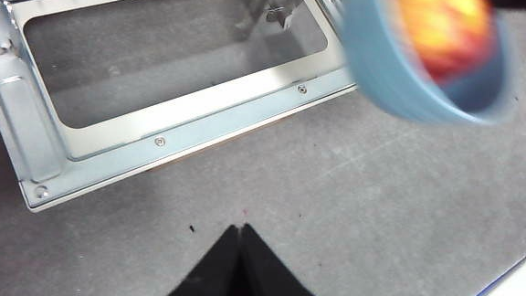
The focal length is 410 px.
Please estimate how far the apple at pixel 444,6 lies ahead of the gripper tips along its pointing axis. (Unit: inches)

That'd be 5.7 in.

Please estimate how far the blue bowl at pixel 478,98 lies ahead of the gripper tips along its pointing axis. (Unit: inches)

That'd be 5.8 in.

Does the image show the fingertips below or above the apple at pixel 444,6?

The fingertips appear below the apple at pixel 444,6 in the image.

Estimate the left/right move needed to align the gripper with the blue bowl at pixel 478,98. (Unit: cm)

Roughly 14.8 cm right for the blue bowl at pixel 478,98.

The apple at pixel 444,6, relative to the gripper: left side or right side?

It's right for the apple at pixel 444,6.

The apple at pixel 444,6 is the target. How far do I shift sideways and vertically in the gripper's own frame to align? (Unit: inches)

The sideways and vertical offset from the gripper's axis to the apple at pixel 444,6 is 4.6 in right and 2.2 in up.

